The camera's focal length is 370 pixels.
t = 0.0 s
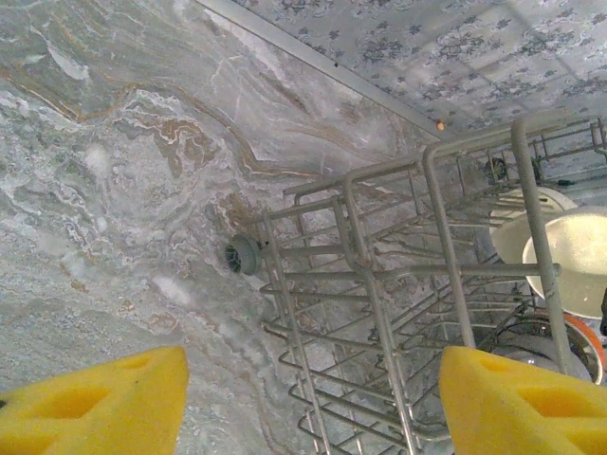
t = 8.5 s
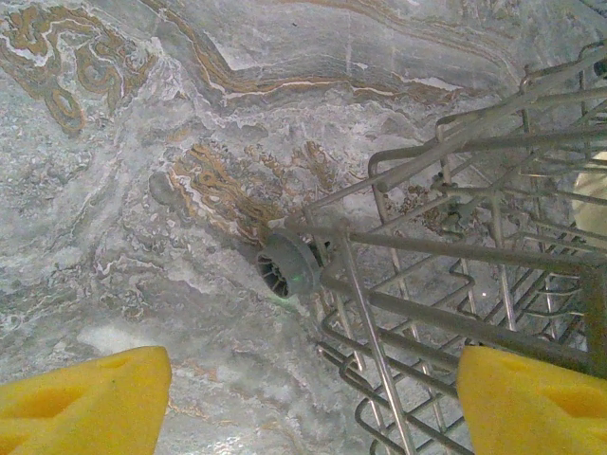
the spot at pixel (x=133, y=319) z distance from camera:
6.6 inches.
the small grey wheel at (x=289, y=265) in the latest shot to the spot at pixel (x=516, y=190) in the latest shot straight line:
10.6 inches.
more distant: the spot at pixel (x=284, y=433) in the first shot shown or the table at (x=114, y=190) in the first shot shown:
The spot at pixel (x=284, y=433) in the first shot shown.
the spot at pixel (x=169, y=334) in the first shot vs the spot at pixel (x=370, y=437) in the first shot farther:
The spot at pixel (x=370, y=437) in the first shot.
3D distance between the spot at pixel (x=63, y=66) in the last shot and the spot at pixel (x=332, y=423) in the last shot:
9.4 inches.
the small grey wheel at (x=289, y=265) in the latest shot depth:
6.7 inches.
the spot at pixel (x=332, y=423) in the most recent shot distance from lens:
9.4 inches.
